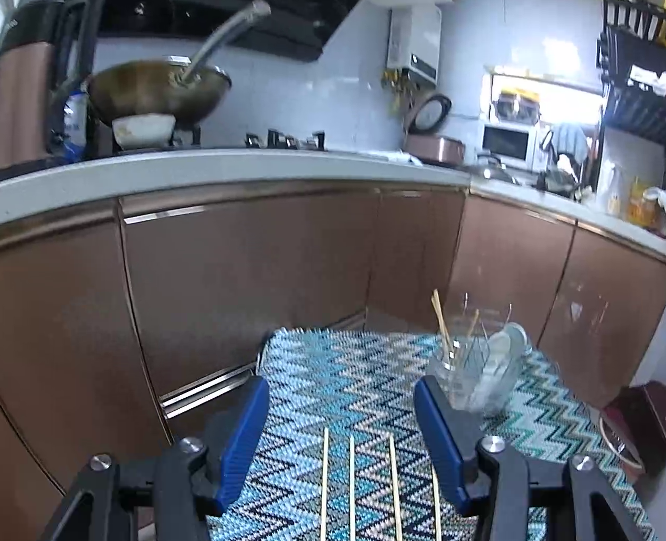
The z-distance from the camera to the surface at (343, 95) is 129 cm.
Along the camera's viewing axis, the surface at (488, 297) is 119 cm out.
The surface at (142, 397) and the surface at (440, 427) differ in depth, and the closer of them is the surface at (440, 427).
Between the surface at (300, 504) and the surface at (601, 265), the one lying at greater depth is the surface at (601, 265).
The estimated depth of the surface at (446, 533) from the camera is 25 cm.
